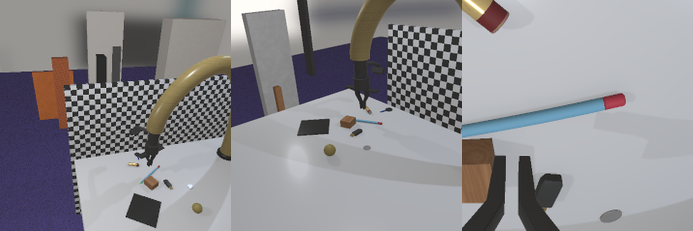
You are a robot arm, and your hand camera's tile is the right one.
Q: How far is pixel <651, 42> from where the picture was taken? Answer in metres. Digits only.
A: 0.171
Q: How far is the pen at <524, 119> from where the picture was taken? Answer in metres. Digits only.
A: 0.178
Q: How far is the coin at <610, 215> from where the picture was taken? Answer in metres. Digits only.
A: 0.288
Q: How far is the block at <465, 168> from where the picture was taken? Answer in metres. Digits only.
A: 0.173
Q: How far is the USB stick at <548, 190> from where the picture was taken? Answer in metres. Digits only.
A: 0.226
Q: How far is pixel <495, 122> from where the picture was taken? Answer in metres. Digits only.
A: 0.177
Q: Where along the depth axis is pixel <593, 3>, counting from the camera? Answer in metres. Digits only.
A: 0.147
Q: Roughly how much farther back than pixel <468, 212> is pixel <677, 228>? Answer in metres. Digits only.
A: 0.112
